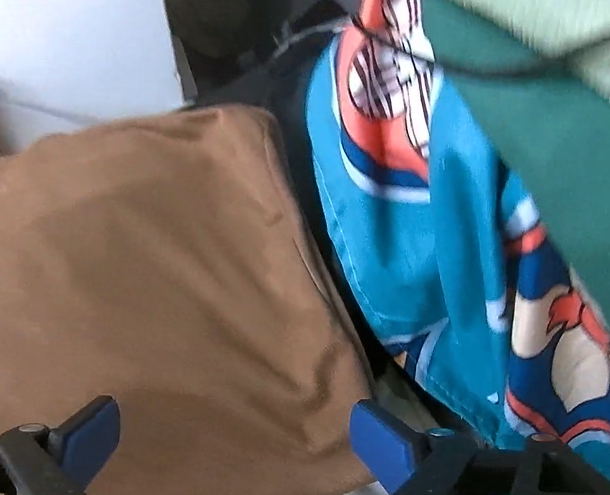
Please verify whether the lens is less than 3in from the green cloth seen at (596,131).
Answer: No.
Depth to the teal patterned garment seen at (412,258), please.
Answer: 9.8in.
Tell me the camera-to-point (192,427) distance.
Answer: 9.0in.
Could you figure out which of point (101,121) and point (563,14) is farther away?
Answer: Point (101,121).
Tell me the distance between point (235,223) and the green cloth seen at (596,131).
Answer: 9.5in.
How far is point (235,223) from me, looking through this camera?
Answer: 12.1in.
